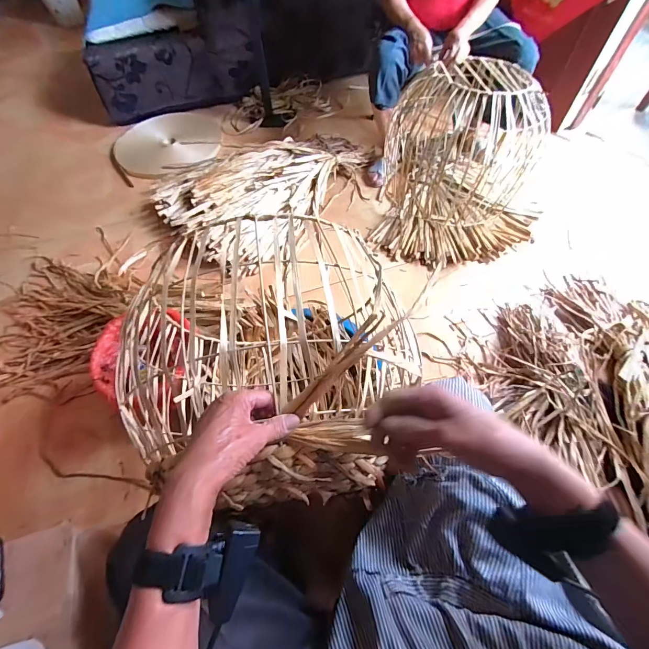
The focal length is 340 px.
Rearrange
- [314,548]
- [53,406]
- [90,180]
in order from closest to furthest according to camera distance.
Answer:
[314,548] < [53,406] < [90,180]

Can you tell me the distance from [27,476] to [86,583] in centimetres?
65.3

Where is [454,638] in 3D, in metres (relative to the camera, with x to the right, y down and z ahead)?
(0.134, 0.323, 0.346)

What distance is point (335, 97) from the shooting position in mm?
1852

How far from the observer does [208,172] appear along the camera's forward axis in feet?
4.308

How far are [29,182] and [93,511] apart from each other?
134.1 centimetres

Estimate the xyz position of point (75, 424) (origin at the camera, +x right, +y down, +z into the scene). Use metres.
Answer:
(-0.664, 0.267, 0.894)

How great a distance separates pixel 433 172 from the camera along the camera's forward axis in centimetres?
124.4

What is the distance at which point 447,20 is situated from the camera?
3.811 feet

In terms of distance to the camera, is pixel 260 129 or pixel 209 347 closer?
pixel 209 347

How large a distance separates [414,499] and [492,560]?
0.347 ft

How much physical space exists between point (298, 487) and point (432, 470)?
176mm

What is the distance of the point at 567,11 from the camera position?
131.1 cm

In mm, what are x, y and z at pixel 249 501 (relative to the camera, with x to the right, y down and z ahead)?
(-94, 222, 422)

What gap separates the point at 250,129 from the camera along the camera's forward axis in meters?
1.627

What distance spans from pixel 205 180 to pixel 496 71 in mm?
1075

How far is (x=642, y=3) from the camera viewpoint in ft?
3.846

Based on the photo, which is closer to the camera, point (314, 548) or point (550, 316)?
point (314, 548)

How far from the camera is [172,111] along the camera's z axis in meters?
1.677

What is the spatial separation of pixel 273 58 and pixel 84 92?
99.0 centimetres

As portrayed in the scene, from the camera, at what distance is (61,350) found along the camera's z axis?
1038 millimetres

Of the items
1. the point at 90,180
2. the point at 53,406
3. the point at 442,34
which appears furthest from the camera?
the point at 90,180

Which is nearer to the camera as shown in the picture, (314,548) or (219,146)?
(314,548)
